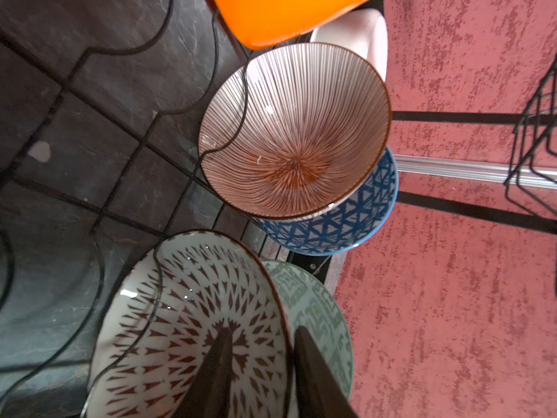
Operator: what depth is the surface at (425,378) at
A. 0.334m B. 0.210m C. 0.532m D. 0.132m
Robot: C
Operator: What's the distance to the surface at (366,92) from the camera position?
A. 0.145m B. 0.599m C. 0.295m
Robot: A
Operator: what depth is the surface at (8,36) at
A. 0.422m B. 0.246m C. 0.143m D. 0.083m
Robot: D
